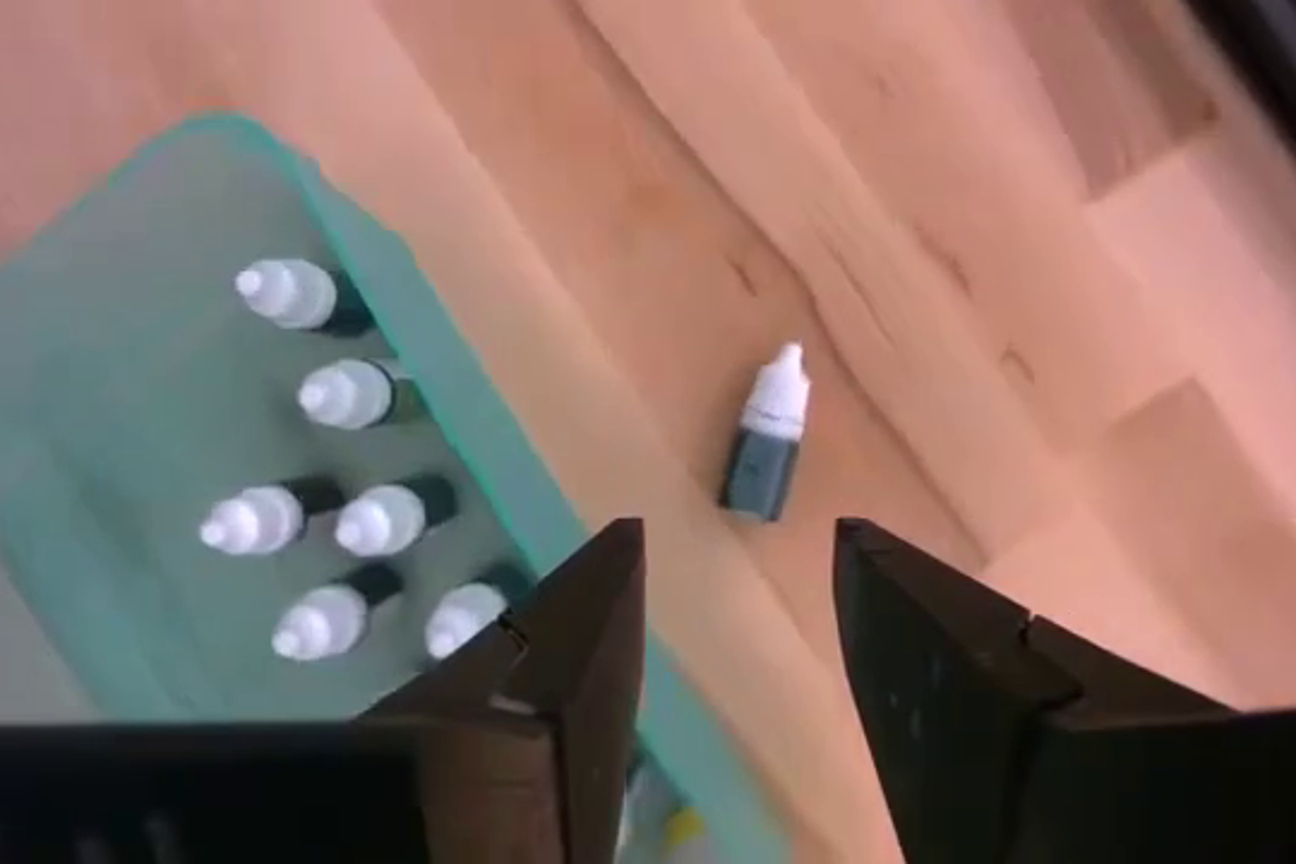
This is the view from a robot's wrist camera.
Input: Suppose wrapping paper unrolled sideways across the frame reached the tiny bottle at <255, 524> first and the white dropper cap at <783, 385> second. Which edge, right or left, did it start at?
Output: left
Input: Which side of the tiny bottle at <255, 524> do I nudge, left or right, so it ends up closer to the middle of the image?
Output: left
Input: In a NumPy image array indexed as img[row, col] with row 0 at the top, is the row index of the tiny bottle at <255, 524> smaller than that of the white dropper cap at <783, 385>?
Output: no
